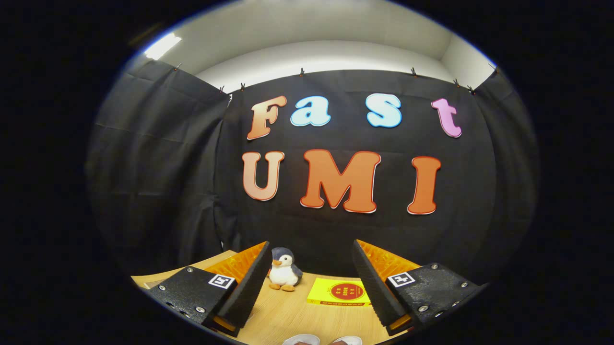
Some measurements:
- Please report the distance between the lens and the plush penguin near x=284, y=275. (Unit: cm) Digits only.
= 50.2
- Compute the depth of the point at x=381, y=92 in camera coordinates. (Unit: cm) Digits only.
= 73.9
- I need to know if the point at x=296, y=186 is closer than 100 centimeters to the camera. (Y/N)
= Y.
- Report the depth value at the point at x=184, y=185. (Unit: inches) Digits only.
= 32.5
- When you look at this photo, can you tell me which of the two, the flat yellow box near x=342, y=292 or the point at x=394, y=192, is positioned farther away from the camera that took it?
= point at x=394, y=192
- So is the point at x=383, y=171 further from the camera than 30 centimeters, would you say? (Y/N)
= Y.
